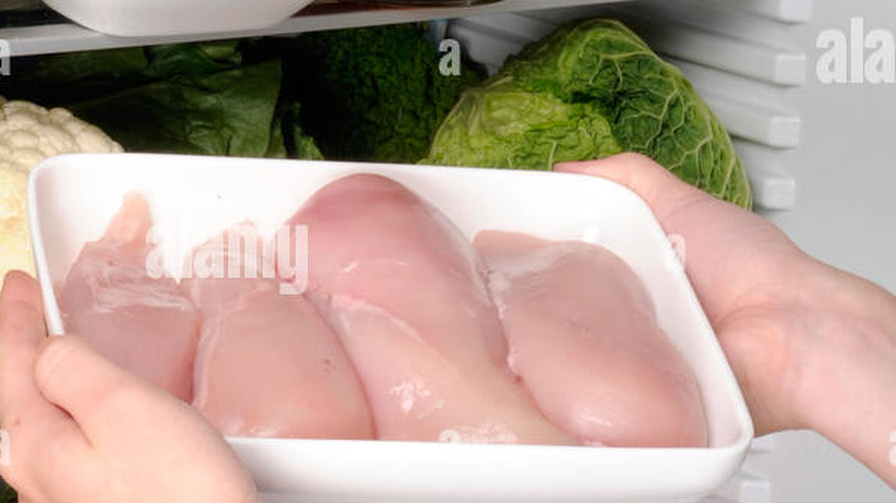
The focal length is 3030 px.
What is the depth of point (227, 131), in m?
1.594
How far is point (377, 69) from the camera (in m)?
1.671
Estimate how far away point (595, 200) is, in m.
1.247
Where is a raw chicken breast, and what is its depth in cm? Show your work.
Position in the image: (413, 314)
Endpoints: (323, 186), (499, 440)
Size in pixels = sqrt((499 - 323)^2 + (440 - 186)^2) = 309 px
Actual size: about 11.7 cm
Distance = focal length * actual size / size in pixels = 3030 * 11.7 / 309 = 114.7 cm
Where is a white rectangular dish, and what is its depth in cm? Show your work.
Position in the image: (420, 467)
Endpoints: (33, 179), (740, 461)
Size in pixels = sqrt((740 - 33)^2 + (461 - 179)^2) = 761 px
Actual size: about 29.4 cm
Distance = focal length * actual size / size in pixels = 3030 * 29.4 / 761 = 117.1 cm
